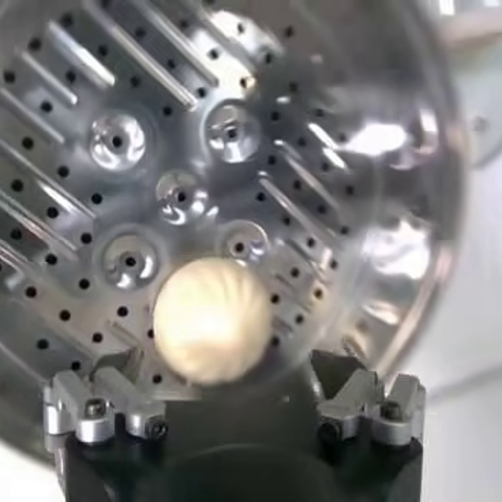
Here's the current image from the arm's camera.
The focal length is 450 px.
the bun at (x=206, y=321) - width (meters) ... 0.073
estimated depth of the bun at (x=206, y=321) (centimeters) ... 26.4
